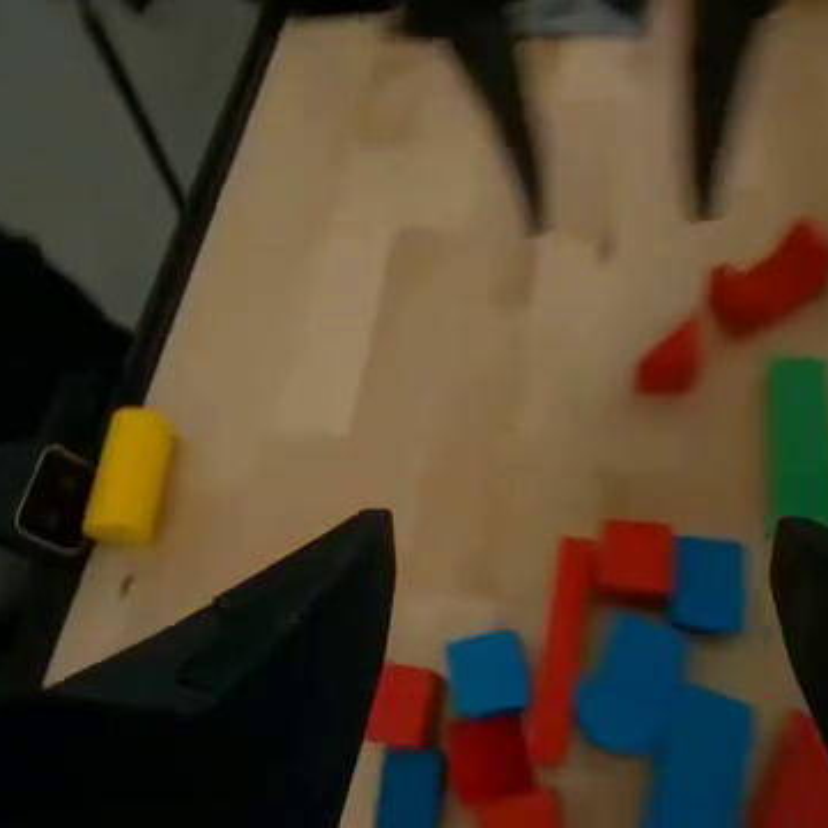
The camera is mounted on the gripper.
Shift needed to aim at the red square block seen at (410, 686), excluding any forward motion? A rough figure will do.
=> left: 51 millimetres / down: 149 millimetres
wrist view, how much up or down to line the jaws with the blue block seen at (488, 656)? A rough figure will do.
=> down: 140 millimetres
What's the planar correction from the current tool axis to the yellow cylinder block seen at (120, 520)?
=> left: 193 millimetres / down: 111 millimetres
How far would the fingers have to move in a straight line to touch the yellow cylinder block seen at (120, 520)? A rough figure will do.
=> approximately 306 millimetres
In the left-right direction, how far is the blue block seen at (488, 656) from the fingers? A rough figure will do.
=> left: 20 millimetres
